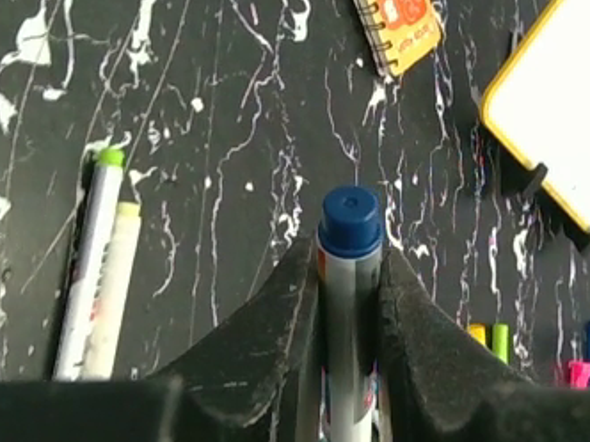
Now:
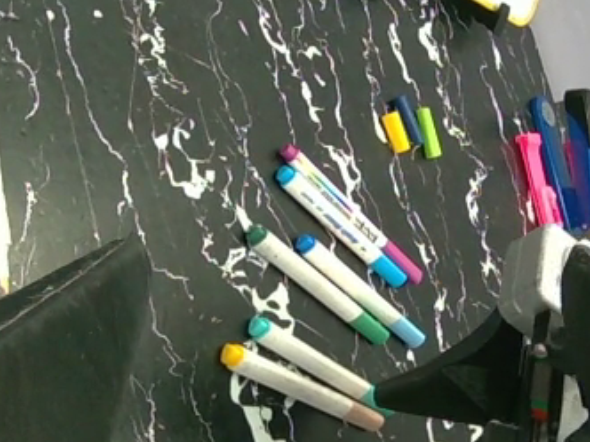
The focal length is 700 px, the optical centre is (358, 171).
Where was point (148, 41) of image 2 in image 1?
[285, 222]
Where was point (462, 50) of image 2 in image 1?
[544, 261]
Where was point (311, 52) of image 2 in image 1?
[421, 250]
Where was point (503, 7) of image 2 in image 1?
out of view
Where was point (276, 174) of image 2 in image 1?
hidden
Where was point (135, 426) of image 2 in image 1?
out of view
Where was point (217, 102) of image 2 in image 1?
hidden
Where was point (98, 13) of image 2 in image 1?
[250, 186]
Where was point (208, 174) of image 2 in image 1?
hidden
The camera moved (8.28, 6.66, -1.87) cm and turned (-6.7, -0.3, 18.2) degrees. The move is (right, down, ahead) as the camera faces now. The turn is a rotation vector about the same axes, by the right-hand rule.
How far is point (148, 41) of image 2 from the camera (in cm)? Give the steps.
Same point in image 1: (285, 222)
Lens distortion: small
With the camera's turn undone = (285, 222) rotated by (6.7, 0.3, -18.2) degrees = (296, 161)
Disparity in x = 296 - 148 = 148 px
Pixels from centre = 296 - 358 = -62 px
Depth = (focal length * move right - pixels from centre * move ahead) / disparity = (700 * 8.28 - (-62) * (-1.87)) / 148 = (5796 - 115.94) / 148 = 5680.06 / 148 = 38.4 cm
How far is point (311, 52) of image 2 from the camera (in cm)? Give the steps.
Same point in image 1: (421, 250)
Lens distortion: small
With the camera's turn undone = (421, 250) rotated by (6.7, 0.3, -18.2) degrees = (433, 145)
Disparity in x = 433 - 311 = 122 px
Pixels from centre = 433 - 358 = 75 px
Depth = (focal length * move right - pixels from centre * move ahead) / disparity = (700 * 8.28 - 75 * (-1.87)) / 122 = (5796 - (-140.25)) / 122 = 5936.25 / 122 = 48.7 cm
